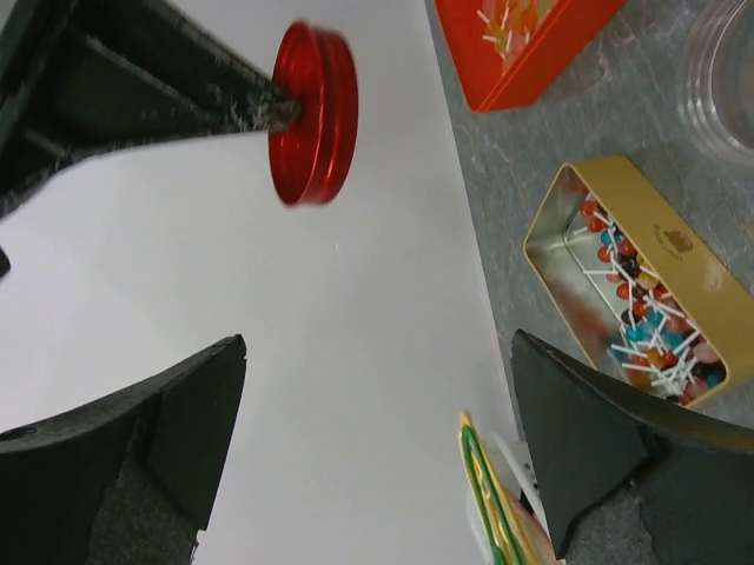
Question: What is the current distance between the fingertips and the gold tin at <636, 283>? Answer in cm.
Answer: 29.8

